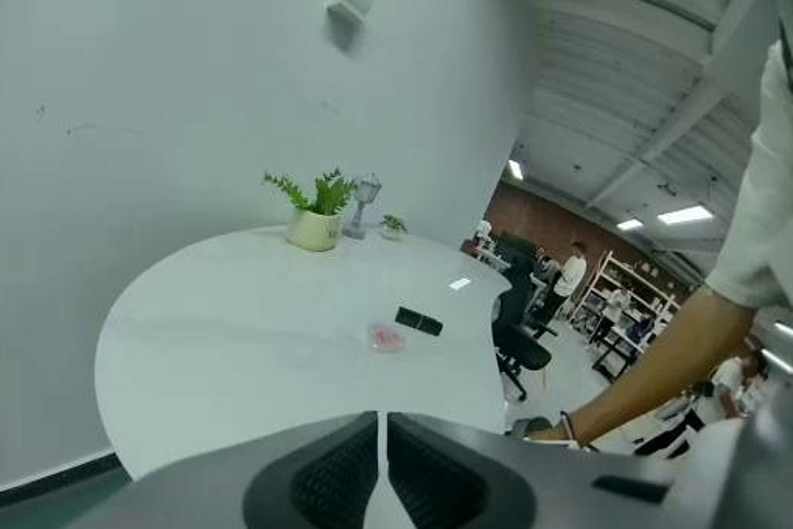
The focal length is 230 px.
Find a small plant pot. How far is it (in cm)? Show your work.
Position in the image: (311, 232)
Edge pixels: (289, 229), (338, 234)
Apparent size = sqrt((338 - 289)^2 + (234 - 229)^2) = 49 px
True size: about 10.7 cm
Depth = focal length * true size / apparent size = 230 * 10.7 / 49 = 50.2 cm
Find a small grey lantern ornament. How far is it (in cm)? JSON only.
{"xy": [370, 185], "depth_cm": 60.8}
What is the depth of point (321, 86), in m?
0.440
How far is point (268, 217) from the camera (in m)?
0.537
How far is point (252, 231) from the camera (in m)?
0.475
